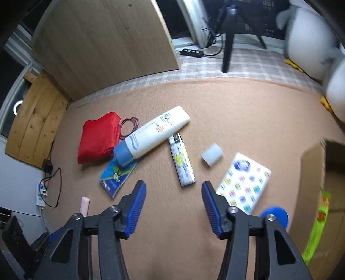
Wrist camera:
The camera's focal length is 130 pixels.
If I'm looking through this camera, how far away is the bottle at (155, 133)?
1: 13.0 cm
2: 21.3 cm
2

Before the grasp: does the lighter at (182, 160) fit within a 1 cm grip aperture?
1: Yes
2: No
2

What's the length of the vector from the lighter at (182, 160) to the bottle at (155, 133)?
1: 6.2 cm
2: 8.8 cm
1

Before the grasp: does the small white block at (212, 155) fit within a 7.1 cm grip aperture?
1: No
2: Yes
2

Find the distance between the small white block at (212, 155) and the camera.
1: 9.3 cm
2: 18.4 cm
3: 13.1 cm
2

